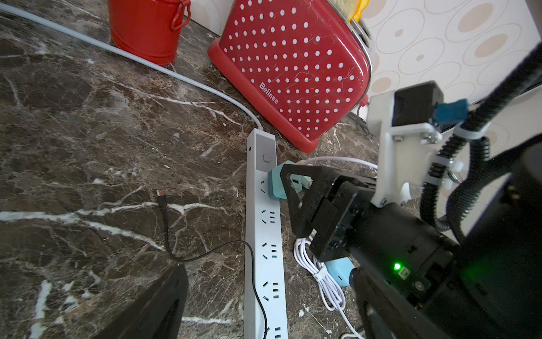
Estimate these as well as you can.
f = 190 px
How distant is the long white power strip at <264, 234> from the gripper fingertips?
16.1 cm.
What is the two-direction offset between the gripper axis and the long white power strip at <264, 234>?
Left by 0.6 cm, then down by 9.9 cm.
